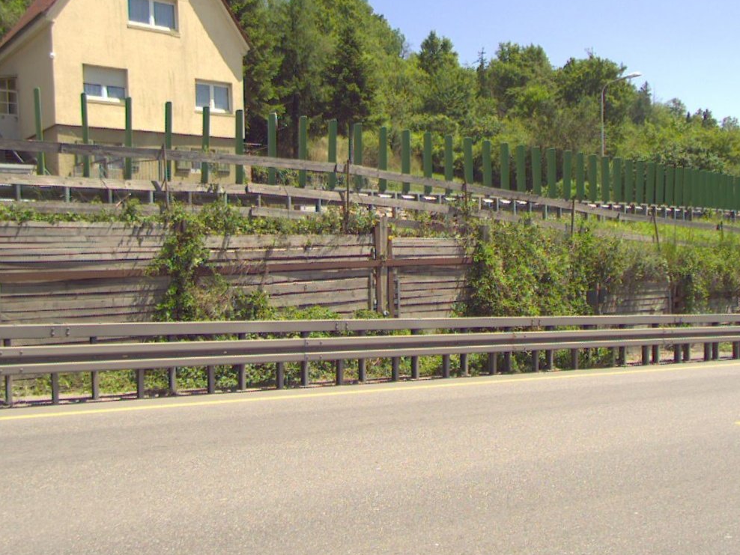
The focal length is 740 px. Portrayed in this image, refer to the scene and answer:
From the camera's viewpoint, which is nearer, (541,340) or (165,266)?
(165,266)

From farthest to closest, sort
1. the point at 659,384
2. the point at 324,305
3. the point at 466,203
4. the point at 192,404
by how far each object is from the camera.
the point at 466,203 > the point at 324,305 > the point at 659,384 > the point at 192,404

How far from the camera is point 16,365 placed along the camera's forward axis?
26.5ft

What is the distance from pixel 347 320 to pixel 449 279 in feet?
10.7

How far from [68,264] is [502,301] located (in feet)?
24.8

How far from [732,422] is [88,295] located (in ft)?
25.9

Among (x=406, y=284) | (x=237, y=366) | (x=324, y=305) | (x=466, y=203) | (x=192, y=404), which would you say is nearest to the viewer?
(x=192, y=404)

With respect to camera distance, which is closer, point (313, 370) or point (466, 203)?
point (313, 370)

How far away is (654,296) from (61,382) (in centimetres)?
1334

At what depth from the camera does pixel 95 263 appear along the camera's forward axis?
976cm

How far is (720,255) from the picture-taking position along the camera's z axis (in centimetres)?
1889

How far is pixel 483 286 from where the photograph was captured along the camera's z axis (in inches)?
539

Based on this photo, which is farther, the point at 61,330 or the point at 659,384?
the point at 659,384

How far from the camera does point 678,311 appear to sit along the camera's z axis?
15.5 m

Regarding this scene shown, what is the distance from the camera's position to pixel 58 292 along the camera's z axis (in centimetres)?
947

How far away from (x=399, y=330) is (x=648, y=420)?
5313mm

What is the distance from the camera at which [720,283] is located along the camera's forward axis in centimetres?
1909

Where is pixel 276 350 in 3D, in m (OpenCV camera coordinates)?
(-1.30, 0.96, 10.00)

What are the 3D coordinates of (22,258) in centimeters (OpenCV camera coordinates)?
(-451, -24, 920)

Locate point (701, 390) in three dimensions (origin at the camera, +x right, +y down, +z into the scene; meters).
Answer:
(4.43, 1.46, 10.37)

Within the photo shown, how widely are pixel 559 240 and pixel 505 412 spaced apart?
816 cm

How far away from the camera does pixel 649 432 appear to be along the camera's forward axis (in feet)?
24.8

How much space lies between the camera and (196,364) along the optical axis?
10298 mm
